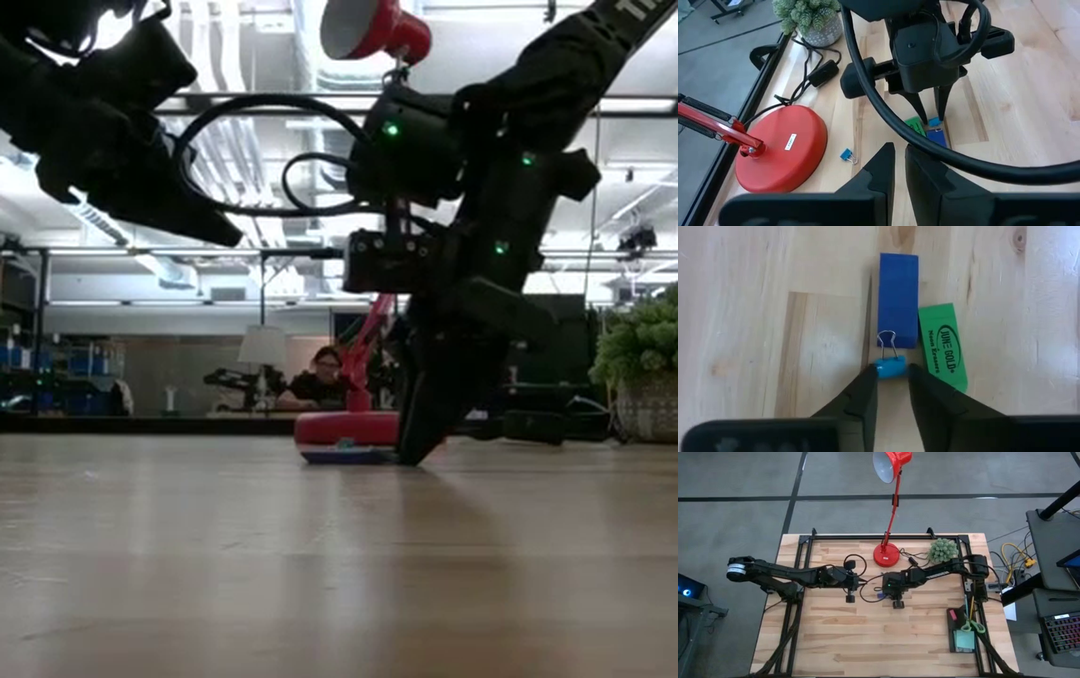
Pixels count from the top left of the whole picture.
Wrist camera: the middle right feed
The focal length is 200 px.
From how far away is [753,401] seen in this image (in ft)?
0.33

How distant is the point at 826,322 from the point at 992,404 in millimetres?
95

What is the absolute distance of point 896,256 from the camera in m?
0.10

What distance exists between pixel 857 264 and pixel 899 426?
0.09 metres

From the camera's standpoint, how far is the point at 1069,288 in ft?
0.36

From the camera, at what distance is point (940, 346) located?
99 millimetres

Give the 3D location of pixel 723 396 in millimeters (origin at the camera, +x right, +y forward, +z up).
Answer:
(-77, 100, -29)

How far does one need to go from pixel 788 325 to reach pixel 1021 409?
12.8 cm

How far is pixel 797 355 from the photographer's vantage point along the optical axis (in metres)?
0.10

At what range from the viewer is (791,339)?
103 mm

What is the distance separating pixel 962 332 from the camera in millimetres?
106

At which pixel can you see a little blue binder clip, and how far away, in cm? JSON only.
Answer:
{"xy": [890, 365], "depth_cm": 10.0}

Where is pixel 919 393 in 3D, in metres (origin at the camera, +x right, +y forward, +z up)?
(0.018, 0.087, -0.024)

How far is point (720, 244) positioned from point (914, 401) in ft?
0.41

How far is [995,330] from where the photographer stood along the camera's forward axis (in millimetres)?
107
